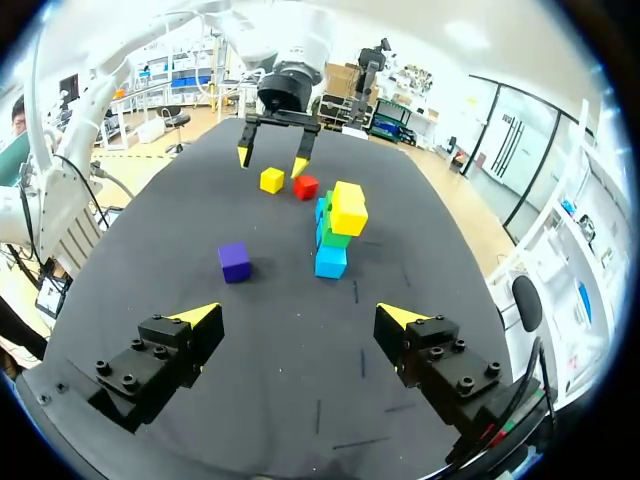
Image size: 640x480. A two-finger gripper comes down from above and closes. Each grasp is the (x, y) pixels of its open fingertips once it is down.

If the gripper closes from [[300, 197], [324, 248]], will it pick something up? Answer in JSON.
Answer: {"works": false, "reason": "misses"}

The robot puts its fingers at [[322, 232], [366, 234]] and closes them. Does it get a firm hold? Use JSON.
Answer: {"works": true}

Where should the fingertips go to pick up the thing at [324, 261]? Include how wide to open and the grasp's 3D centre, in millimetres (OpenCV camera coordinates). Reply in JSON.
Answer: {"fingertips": [[327, 196], [354, 245]], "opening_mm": 82, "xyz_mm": [38, -17, 239]}

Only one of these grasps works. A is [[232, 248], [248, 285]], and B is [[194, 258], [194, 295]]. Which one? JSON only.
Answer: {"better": "A", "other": "misses"}

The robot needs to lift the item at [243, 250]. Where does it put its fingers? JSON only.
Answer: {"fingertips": [[212, 272], [256, 261]]}

